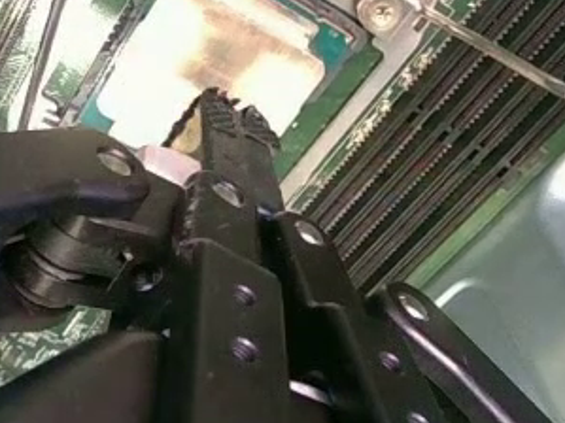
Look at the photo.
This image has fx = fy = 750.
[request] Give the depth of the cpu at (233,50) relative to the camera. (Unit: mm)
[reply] Roughly 169 millimeters.
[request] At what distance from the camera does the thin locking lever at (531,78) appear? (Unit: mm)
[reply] Roughly 187 millimeters.
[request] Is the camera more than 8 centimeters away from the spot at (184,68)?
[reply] Yes.
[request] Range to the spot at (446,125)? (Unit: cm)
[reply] Roughly 19.0 centimeters.
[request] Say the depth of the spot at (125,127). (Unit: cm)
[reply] Roughly 17.8 centimeters.
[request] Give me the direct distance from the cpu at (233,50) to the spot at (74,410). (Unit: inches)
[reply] Roughly 4.5 inches.
